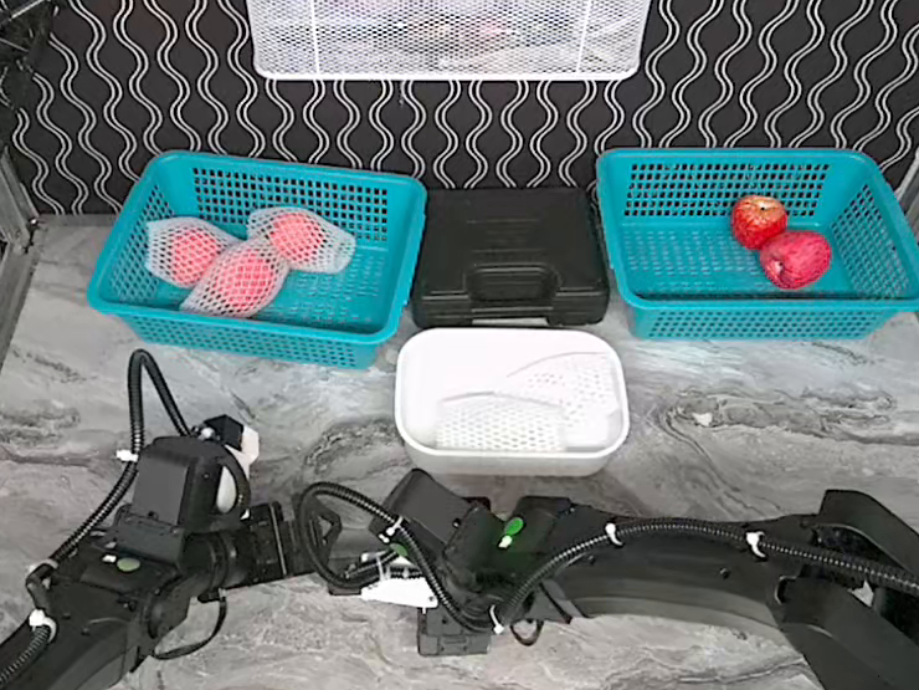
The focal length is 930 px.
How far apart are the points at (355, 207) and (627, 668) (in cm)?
61.7
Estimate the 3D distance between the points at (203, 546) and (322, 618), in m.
0.219
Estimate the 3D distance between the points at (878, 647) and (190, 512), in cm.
46.2
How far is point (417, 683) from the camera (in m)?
0.862
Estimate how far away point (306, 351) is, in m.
1.045
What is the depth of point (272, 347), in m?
1.051
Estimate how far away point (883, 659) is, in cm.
47.0
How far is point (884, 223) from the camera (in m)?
1.102
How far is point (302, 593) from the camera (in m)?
0.913
